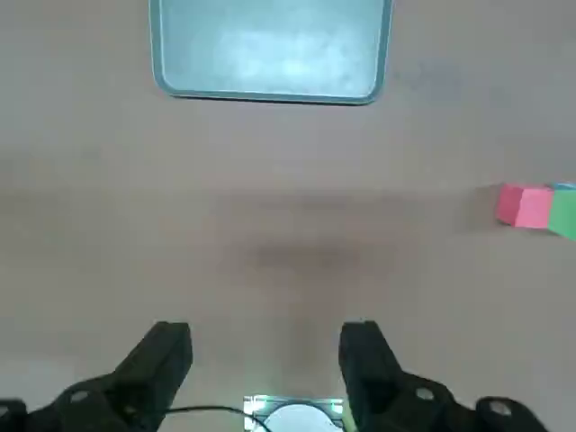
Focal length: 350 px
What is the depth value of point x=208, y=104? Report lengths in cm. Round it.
Roughly 55 cm from the viewpoint.

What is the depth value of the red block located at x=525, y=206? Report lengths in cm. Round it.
Roughly 52 cm from the viewpoint.

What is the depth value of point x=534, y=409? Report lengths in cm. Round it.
Roughly 68 cm from the viewpoint.

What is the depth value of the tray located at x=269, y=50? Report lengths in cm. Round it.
Roughly 52 cm from the viewpoint.

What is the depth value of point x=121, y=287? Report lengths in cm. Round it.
Roughly 64 cm from the viewpoint.

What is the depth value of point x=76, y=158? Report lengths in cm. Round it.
Roughly 58 cm from the viewpoint.

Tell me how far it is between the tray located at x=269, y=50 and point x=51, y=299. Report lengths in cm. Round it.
That's roughly 60 cm.

